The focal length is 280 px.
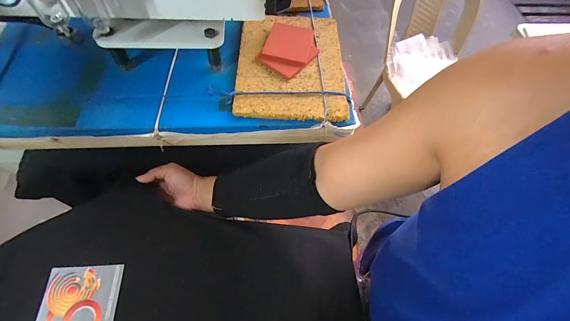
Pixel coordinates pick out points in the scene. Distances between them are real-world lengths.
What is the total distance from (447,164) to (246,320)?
1.281 ft

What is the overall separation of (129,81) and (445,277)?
51.0 cm

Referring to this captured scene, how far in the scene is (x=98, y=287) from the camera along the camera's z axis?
1.383 ft

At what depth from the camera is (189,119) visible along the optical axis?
43.8 cm

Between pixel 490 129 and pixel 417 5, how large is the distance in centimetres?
147.8

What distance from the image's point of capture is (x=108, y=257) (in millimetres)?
442

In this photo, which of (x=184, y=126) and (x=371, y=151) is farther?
(x=184, y=126)

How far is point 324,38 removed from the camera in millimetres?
540

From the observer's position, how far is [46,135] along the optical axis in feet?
1.364

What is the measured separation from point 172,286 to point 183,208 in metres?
0.128

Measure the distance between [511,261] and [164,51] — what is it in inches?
19.96

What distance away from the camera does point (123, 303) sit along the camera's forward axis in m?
0.414

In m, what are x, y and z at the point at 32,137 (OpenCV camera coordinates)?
(-0.382, -0.035, 0.417)

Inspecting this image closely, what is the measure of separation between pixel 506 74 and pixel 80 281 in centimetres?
57.7

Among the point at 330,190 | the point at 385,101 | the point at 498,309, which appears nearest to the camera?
the point at 498,309

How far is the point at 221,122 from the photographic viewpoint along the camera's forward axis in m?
0.438

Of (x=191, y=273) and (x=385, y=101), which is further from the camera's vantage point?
(x=385, y=101)

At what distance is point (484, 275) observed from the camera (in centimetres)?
20.8

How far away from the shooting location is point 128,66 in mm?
465

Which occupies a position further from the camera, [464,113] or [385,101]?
[385,101]

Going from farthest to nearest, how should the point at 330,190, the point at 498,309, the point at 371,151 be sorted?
1. the point at 330,190
2. the point at 371,151
3. the point at 498,309

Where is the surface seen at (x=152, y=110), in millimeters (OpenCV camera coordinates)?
(-208, -78, 433)

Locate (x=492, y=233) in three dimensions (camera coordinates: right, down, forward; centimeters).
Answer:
(14.9, 5.2, 19.8)
